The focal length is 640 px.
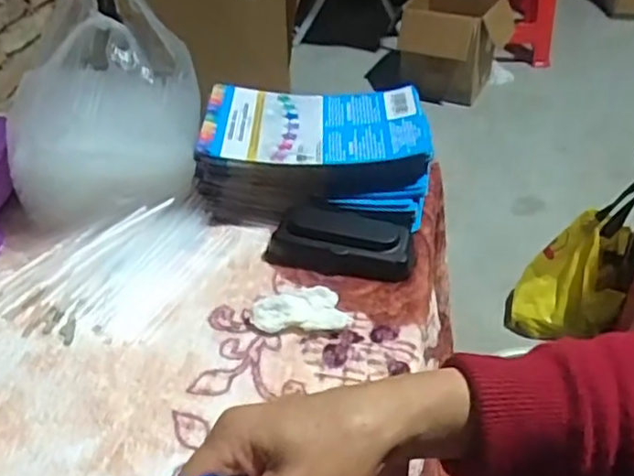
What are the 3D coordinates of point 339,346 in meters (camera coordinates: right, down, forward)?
(0.015, 0.072, 0.429)

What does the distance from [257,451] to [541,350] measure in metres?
0.16

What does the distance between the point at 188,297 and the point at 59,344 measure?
3.57 inches

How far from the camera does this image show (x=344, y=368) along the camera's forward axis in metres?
0.42

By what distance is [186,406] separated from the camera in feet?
1.31

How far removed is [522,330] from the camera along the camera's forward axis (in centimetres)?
149.4

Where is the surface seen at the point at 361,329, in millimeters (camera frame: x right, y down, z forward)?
(31, 64, 444)

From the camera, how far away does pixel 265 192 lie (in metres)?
0.53

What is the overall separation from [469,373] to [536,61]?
8.794ft

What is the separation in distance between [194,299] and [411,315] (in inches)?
6.16

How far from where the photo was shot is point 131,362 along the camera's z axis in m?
0.43

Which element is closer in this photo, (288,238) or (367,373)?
(367,373)

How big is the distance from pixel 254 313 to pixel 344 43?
227.2 cm

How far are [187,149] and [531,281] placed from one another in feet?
3.80

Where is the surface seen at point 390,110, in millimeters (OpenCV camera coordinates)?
(64, -112, 563)

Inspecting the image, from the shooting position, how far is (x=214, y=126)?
522 millimetres

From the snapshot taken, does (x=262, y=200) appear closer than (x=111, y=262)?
No

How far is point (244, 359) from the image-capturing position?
0.43 meters

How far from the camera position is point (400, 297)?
46.9 cm

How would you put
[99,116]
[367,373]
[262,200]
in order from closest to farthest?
1. [367,373]
2. [99,116]
3. [262,200]

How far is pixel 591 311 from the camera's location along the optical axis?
55.41 inches

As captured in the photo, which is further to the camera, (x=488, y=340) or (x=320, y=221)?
(x=488, y=340)

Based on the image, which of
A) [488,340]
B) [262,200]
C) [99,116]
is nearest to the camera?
[99,116]
